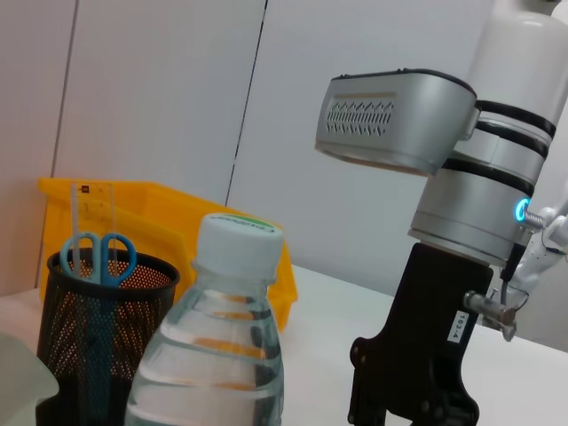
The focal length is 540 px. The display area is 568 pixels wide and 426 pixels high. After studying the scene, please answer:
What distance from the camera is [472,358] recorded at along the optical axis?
2.061ft

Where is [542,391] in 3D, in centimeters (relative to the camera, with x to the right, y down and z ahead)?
(28.0, 18.7, 57.8)

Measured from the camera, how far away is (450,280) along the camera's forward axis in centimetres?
28.7

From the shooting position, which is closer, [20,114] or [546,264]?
[20,114]

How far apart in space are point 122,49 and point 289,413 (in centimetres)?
40.4

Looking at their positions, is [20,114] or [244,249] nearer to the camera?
[244,249]

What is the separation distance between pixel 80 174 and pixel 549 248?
1.639 meters

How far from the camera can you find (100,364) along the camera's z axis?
327mm

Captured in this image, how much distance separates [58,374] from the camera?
32.9 centimetres

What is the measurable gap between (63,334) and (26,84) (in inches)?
10.06

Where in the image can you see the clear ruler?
(94, 201)

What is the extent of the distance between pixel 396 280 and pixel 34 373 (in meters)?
0.647

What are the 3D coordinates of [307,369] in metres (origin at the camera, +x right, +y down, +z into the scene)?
(0.028, 0.145, 0.507)

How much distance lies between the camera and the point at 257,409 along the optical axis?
201 millimetres

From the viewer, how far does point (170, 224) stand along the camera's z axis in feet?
1.898

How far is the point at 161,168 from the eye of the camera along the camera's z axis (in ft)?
2.332

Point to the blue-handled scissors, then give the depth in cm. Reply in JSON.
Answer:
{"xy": [98, 256], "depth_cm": 36.6}

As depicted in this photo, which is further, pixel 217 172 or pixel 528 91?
pixel 217 172

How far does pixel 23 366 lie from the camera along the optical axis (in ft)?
1.031
